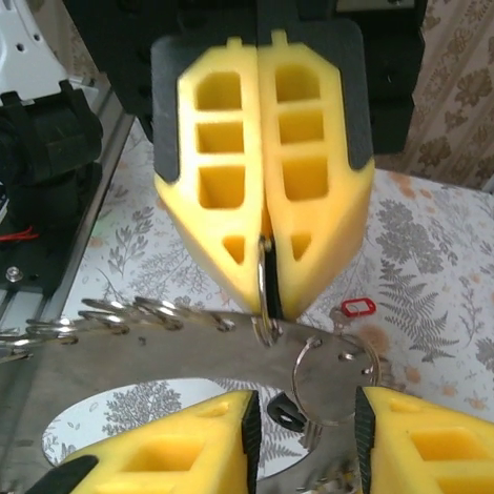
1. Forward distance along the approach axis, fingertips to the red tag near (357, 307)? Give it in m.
0.346
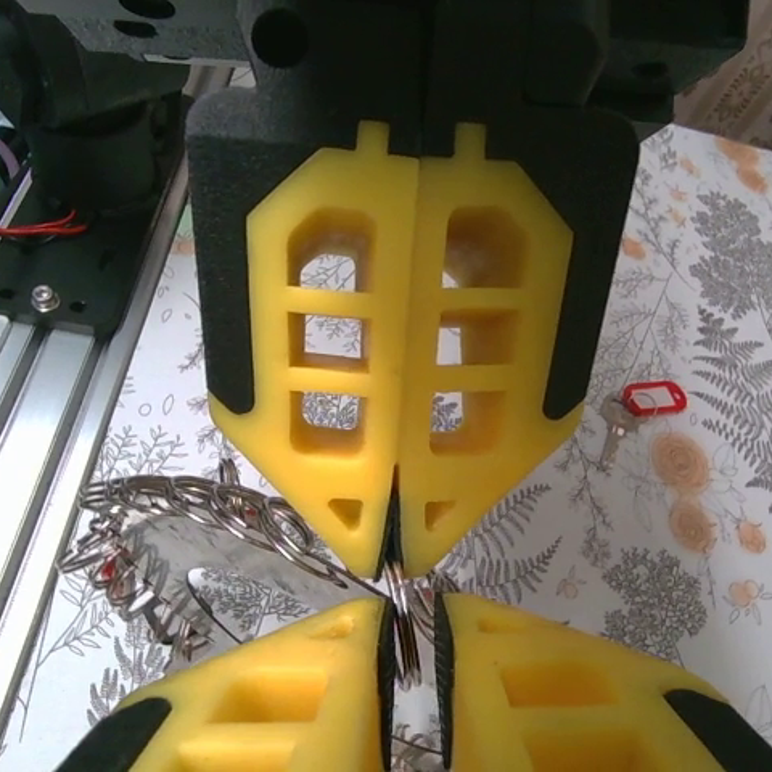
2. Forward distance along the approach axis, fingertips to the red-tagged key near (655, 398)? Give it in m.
0.286
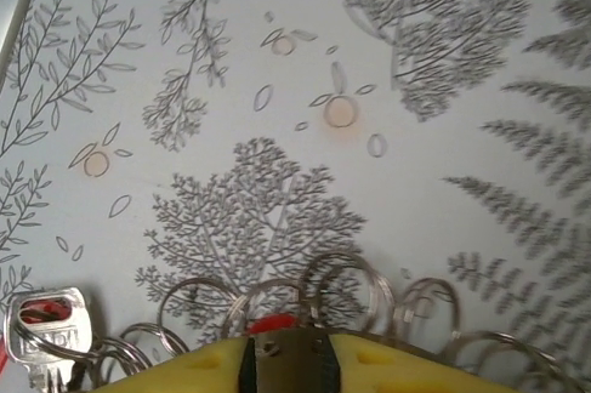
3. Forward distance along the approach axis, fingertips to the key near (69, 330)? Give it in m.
0.030
